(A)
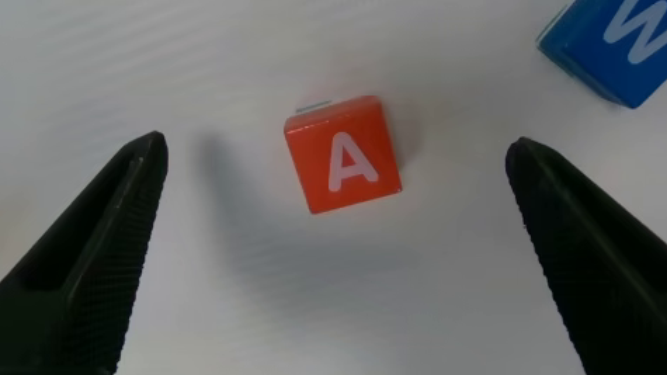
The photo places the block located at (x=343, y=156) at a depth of 5.4 inches.
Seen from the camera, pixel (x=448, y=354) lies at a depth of 7.3 inches.
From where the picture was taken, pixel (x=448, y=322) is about 7.0 inches away.
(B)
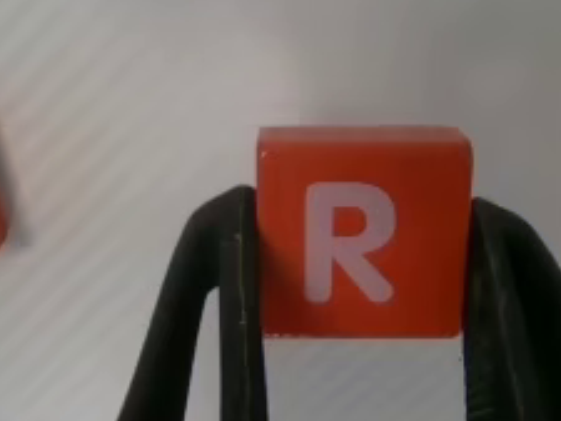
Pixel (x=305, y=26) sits 5.9 inches from the camera.
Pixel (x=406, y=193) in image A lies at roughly 6.2 inches from the camera.
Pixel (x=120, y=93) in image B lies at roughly 5.9 inches from the camera.
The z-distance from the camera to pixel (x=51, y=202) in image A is 6.1 inches.
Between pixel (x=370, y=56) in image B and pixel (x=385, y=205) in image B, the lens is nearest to pixel (x=385, y=205) in image B.
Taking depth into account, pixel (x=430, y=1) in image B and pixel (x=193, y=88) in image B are 1.8 inches apart.
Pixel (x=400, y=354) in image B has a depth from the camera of 6.8 inches.
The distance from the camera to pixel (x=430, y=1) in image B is 5.9 inches.
